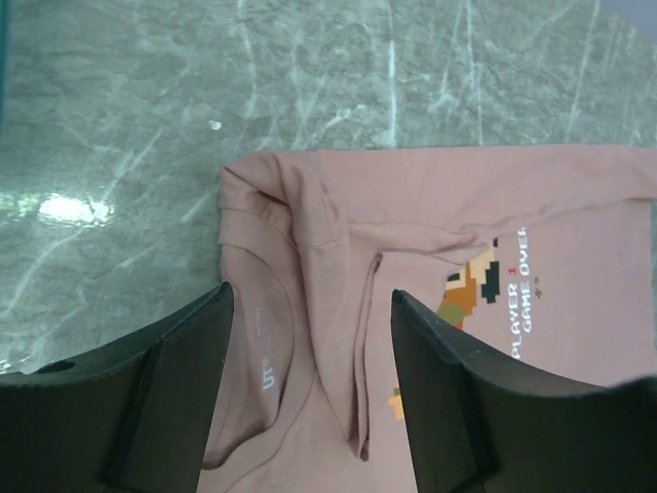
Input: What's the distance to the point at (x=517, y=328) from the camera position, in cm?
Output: 41.5 cm
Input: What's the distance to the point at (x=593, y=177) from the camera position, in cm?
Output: 47.9 cm
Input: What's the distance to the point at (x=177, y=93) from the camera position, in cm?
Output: 24.9 cm
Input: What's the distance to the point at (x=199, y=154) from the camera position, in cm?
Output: 25.6 cm
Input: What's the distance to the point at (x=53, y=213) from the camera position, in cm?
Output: 21.7 cm
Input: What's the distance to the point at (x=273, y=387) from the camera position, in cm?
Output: 26.5 cm
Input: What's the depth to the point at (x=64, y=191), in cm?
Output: 22.0 cm
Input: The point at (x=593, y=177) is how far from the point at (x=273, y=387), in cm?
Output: 45.3 cm
